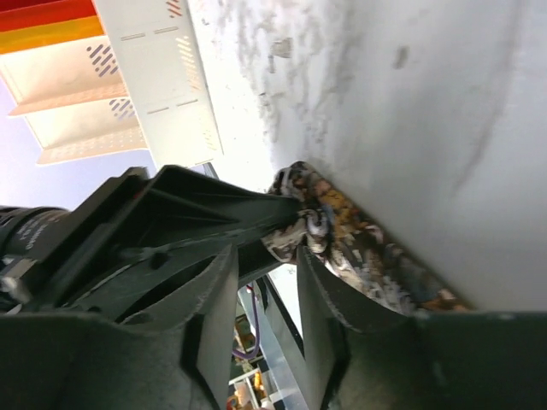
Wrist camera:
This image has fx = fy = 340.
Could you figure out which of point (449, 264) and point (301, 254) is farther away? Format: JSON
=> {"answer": "point (301, 254)"}
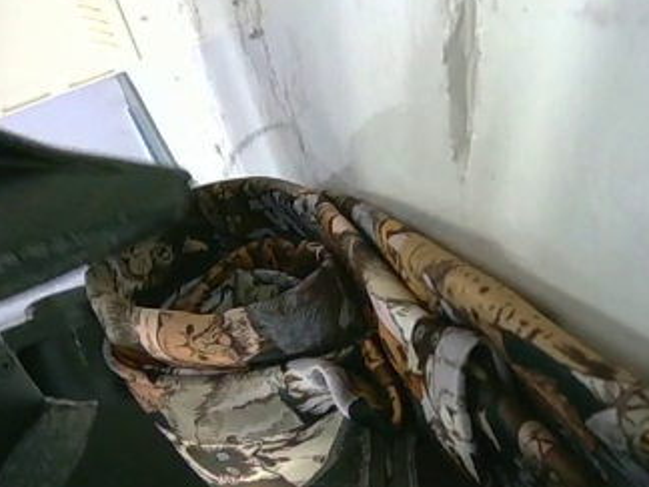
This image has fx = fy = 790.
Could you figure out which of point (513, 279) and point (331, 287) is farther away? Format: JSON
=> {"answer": "point (331, 287)"}
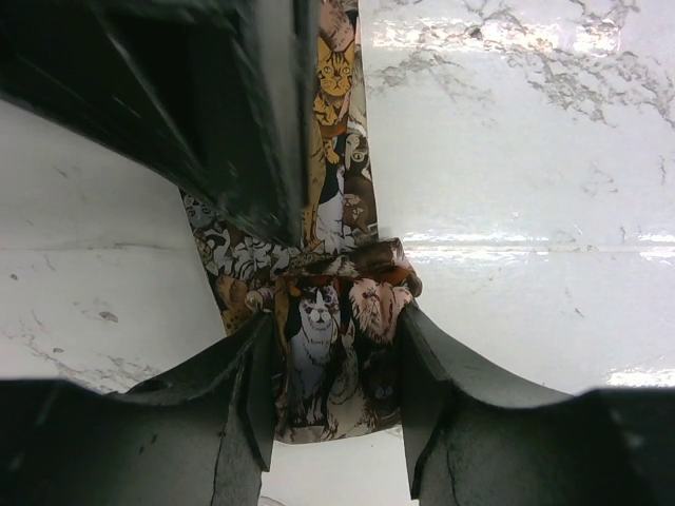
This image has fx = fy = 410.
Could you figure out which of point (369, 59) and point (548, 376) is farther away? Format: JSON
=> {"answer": "point (548, 376)"}
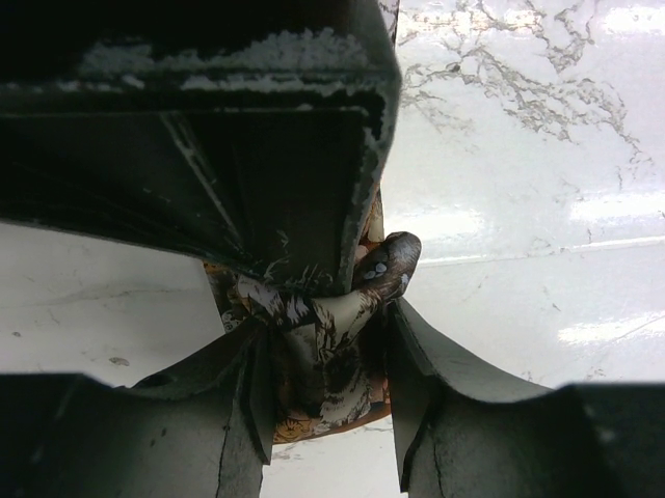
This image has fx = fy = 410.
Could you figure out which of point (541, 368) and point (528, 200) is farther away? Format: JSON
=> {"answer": "point (541, 368)"}
